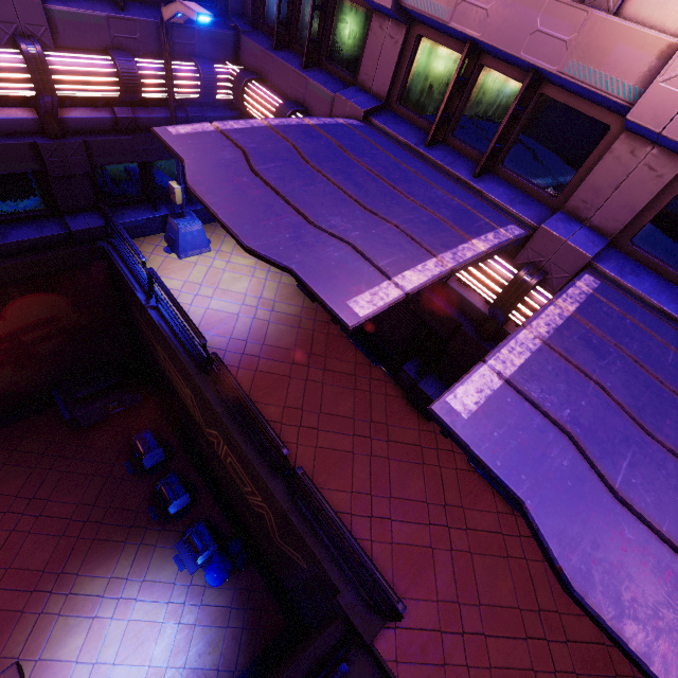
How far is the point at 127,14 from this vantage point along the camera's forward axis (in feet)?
23.7

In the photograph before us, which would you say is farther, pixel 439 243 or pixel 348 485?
pixel 348 485

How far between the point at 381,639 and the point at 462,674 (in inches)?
59.5

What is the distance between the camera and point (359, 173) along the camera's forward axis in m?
5.09

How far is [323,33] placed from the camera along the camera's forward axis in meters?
7.51

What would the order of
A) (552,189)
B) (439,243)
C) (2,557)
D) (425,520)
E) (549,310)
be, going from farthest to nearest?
(2,557), (425,520), (552,189), (439,243), (549,310)

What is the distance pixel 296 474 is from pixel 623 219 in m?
6.53

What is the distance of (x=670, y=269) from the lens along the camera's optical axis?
4.94 metres

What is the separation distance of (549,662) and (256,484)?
6.52 meters

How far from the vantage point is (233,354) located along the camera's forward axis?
29.2 ft

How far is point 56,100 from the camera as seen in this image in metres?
6.98

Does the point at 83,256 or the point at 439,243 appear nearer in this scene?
the point at 439,243

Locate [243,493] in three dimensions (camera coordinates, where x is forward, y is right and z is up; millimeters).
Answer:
(9164, -2592, -4167)

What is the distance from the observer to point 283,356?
9242mm

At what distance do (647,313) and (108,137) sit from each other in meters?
11.6

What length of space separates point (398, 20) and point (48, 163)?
823 cm

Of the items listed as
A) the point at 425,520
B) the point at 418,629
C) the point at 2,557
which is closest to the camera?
the point at 418,629

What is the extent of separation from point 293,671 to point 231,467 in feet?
14.4

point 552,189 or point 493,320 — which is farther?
point 493,320

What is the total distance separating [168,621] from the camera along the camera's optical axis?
950 centimetres

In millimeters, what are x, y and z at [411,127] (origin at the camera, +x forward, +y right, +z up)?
(6770, 1449, 4220)

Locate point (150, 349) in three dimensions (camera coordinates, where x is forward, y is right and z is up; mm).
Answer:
(11000, -6102, -327)

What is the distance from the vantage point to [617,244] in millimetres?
5246
